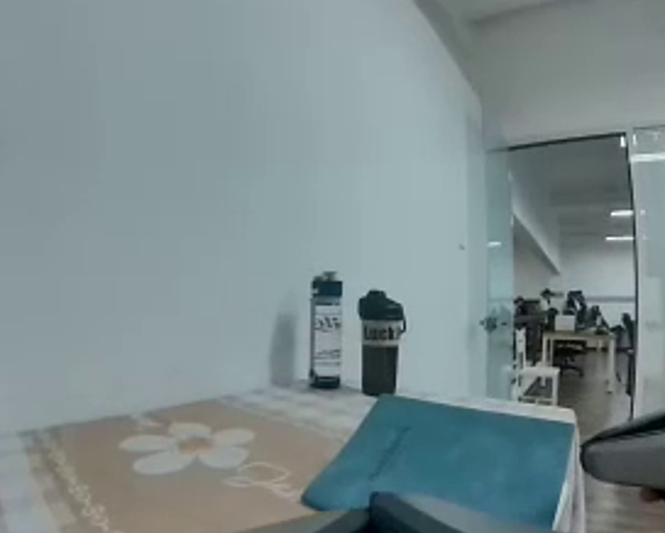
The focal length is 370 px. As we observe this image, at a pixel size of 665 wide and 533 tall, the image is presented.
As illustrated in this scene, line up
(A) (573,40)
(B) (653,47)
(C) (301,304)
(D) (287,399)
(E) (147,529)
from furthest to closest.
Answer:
(A) (573,40) → (B) (653,47) → (C) (301,304) → (D) (287,399) → (E) (147,529)

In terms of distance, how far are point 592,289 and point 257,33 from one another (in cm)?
416.3

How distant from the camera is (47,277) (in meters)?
0.485

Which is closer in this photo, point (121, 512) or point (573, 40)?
point (121, 512)

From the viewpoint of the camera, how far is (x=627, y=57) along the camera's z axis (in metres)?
2.044

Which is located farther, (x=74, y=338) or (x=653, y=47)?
(x=653, y=47)

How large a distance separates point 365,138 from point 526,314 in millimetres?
3435

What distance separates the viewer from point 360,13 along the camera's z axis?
118.8cm

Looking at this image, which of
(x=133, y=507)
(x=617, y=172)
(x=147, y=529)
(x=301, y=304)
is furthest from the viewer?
(x=617, y=172)

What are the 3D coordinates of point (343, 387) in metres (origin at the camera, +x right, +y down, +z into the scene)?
(0.022, 0.272, 0.798)

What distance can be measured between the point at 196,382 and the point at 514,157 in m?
3.315

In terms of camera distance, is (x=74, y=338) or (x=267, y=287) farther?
(x=267, y=287)

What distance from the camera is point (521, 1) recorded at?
2358 millimetres

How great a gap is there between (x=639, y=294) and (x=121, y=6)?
9.622 feet

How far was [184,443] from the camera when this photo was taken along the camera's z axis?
43.4 cm

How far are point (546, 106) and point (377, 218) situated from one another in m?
2.155

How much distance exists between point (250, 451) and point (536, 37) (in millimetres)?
3342

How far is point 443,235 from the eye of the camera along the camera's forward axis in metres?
1.657

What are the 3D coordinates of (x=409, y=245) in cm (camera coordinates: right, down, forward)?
(28.9, -8.2, 137.2)

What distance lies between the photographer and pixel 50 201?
49.5 cm

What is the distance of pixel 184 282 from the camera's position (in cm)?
66.7

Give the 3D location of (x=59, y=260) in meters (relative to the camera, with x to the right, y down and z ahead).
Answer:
(-0.410, -0.018, 0.501)

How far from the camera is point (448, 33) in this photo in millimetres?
2314
